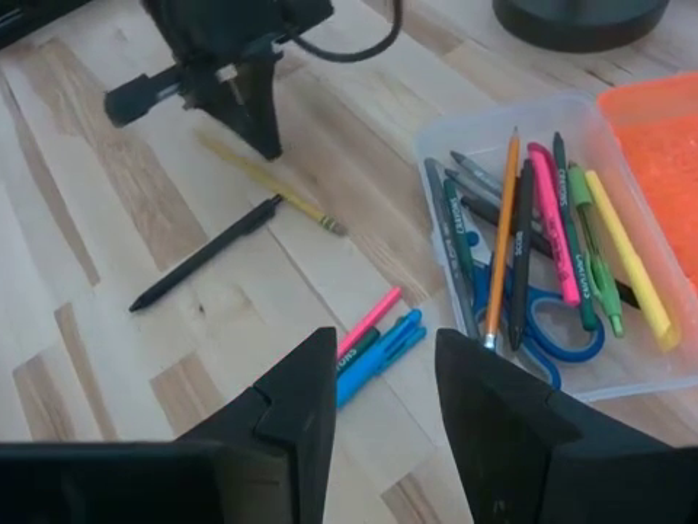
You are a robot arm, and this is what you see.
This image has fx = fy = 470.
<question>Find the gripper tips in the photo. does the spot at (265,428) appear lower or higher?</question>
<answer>lower</answer>
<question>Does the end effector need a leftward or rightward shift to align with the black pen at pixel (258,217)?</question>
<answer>left</answer>
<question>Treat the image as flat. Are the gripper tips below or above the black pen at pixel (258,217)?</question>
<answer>below</answer>
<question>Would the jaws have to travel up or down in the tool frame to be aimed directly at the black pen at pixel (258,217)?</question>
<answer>down</answer>
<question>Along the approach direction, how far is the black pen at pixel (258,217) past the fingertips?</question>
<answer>roughly 271 mm</answer>
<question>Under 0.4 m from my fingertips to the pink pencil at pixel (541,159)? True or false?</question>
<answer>true</answer>
